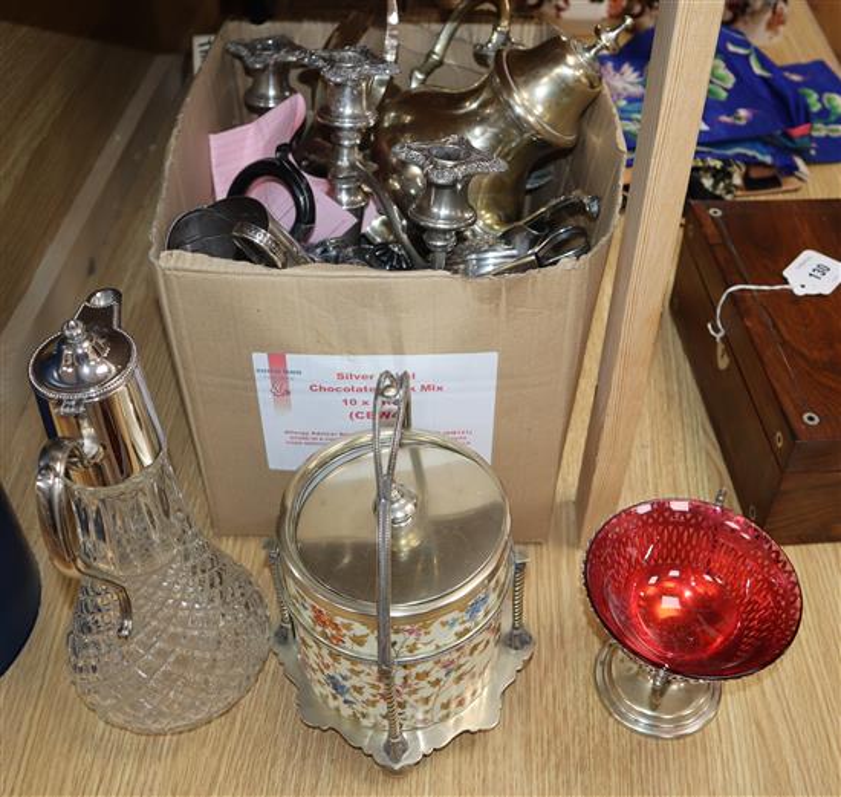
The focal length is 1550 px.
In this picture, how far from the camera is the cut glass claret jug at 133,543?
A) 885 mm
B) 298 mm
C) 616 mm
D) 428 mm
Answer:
A
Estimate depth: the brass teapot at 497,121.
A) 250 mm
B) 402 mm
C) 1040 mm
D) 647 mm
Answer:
C
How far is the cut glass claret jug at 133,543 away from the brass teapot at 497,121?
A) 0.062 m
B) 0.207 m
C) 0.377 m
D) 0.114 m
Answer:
C
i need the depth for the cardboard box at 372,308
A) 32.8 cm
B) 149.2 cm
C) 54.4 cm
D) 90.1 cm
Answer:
D
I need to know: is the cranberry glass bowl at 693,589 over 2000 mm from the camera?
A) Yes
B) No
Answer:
B
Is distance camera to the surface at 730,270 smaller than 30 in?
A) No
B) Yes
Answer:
A
